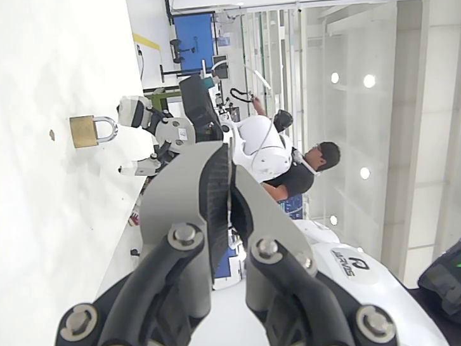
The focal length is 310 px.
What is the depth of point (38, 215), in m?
0.33
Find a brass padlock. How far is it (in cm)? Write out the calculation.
Location: (82, 127)
Endpoints: (92, 115), (96, 145)
Size in the image = sqrt((96 - 92)**2 + (145 - 115)**2) = 30 px
True size ~ 4.4 cm
Depth = focal length * true size / size in the image = 310 * 4.4 / 30 = 45.5 cm
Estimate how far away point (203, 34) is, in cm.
545.7
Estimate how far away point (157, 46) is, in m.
4.74
